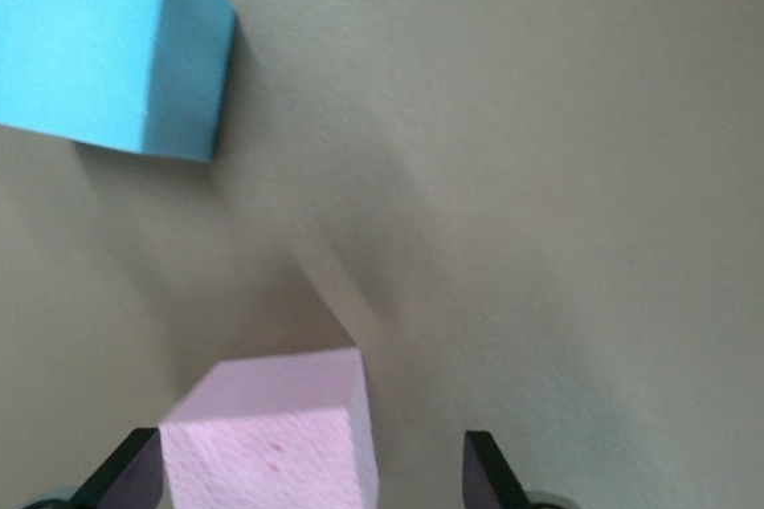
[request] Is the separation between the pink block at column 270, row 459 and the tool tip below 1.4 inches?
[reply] Yes.
